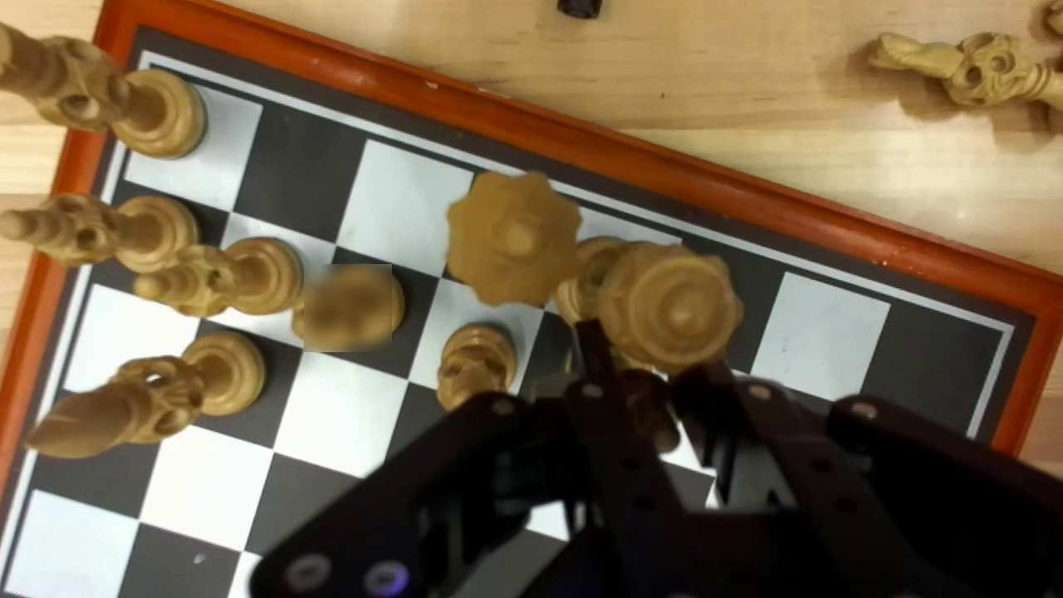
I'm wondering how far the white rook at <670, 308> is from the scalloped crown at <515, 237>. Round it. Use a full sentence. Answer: From the scalloped crown at <515, 237> to the white rook at <670, 308> it is 5 cm.
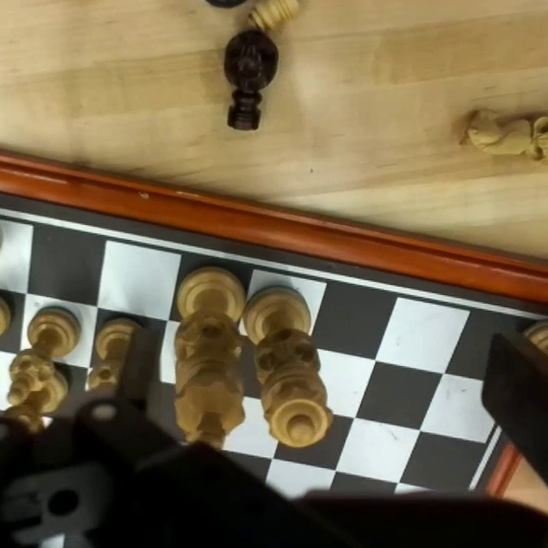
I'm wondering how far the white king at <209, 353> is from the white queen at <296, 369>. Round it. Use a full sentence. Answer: From the white queen at <296, 369> to the white king at <209, 353> it is 4 cm.
